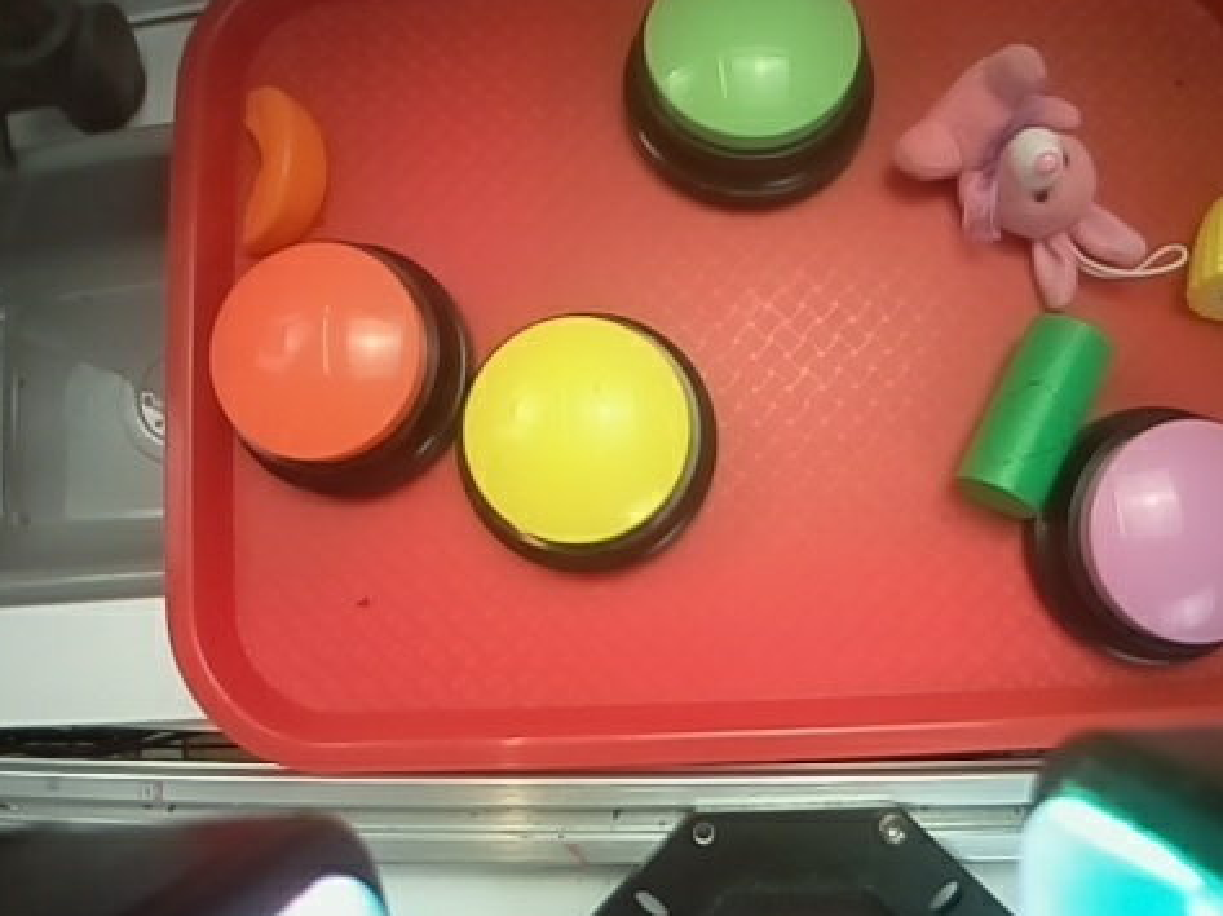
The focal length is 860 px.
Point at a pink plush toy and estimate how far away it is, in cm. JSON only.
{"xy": [999, 138], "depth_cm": 28.0}
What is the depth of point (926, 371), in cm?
30.1
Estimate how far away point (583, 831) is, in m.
0.294
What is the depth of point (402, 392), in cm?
27.5
